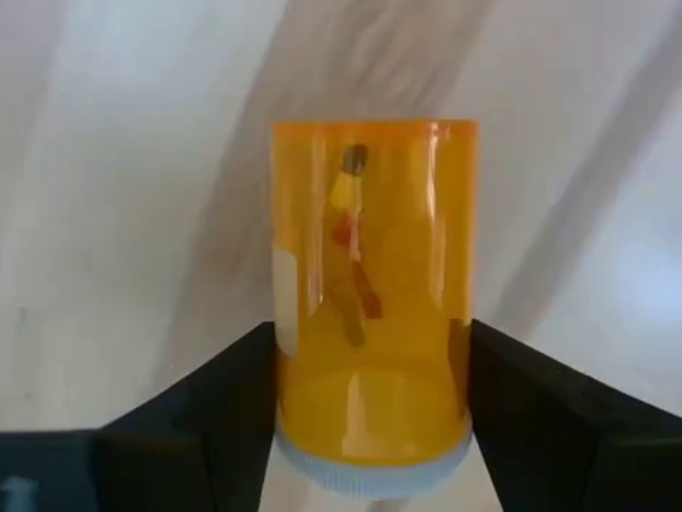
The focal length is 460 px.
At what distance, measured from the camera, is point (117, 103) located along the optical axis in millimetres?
108

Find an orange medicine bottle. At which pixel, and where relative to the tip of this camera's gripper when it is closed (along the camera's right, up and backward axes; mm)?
(372, 285), offset (0, 15, 28)

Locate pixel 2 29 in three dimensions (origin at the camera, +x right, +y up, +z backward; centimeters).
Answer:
(-7.6, 5.1, -9.9)

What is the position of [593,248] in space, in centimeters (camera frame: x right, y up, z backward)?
(7.4, 0.2, -13.7)

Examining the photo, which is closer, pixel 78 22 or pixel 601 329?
pixel 78 22

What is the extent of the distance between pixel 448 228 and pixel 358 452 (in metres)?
0.044

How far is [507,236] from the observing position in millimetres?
132

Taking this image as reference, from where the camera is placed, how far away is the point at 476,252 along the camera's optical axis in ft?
0.432

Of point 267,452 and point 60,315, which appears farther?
point 60,315

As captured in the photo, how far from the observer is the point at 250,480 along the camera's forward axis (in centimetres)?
7.7

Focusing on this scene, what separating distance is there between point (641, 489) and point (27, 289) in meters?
0.136

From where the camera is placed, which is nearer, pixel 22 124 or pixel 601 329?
pixel 22 124

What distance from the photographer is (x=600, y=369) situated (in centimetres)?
15.2

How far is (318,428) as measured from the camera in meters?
0.085

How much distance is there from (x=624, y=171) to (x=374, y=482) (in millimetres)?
108

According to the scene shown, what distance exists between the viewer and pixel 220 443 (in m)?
0.063

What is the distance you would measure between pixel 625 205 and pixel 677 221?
18 mm

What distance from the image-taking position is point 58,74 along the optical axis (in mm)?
104
